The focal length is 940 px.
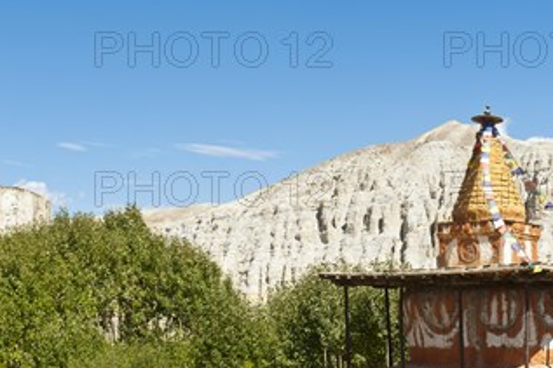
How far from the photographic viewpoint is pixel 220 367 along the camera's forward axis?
31.7m

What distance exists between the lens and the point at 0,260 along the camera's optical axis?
3893 centimetres

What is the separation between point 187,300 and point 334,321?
32.3 ft

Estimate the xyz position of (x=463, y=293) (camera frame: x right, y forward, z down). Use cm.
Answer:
(459, 2299, 271)

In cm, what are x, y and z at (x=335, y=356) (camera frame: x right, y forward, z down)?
(195, 3061, 568)

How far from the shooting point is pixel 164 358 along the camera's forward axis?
32.5m

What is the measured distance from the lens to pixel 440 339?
23323mm

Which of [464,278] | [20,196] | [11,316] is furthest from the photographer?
[20,196]

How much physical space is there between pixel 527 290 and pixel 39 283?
22.1 m

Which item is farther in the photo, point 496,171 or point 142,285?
point 142,285

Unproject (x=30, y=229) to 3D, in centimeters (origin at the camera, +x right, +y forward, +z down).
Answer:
(-1189, 4515, 220)

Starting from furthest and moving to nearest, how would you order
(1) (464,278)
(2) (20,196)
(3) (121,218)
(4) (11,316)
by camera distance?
1. (2) (20,196)
2. (3) (121,218)
3. (4) (11,316)
4. (1) (464,278)

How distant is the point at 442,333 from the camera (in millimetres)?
23316

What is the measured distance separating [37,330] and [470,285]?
744 inches

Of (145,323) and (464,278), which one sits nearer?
(464,278)

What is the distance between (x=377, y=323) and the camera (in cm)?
3068

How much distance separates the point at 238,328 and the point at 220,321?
830 mm

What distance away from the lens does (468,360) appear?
2271cm

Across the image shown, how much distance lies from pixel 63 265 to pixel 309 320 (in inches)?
473

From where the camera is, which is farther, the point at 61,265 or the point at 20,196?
the point at 20,196

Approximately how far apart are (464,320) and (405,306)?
2.00 m

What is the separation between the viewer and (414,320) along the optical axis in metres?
24.0

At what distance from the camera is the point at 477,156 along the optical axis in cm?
2430
